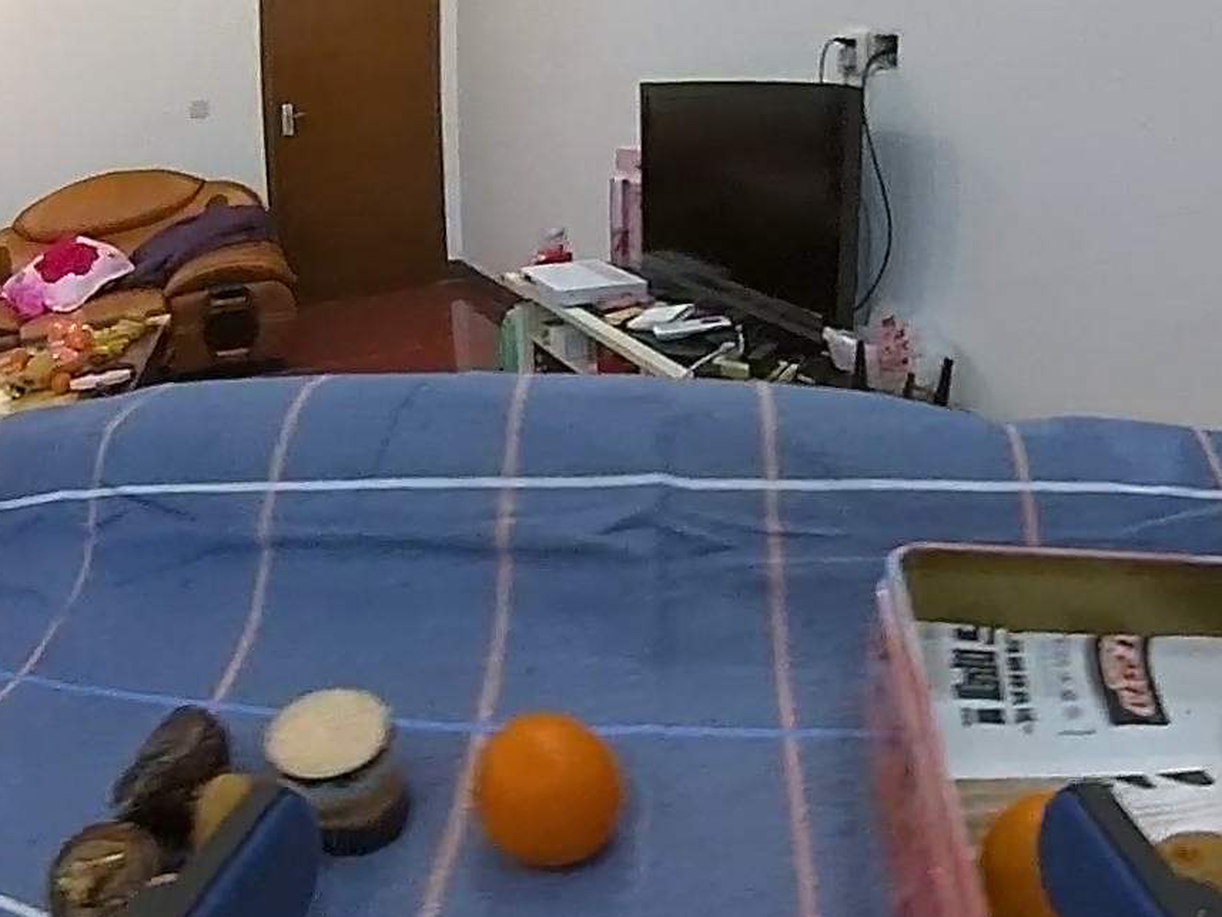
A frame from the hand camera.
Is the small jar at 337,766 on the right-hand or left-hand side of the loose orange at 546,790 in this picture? left
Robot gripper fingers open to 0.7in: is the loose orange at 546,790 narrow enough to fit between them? no
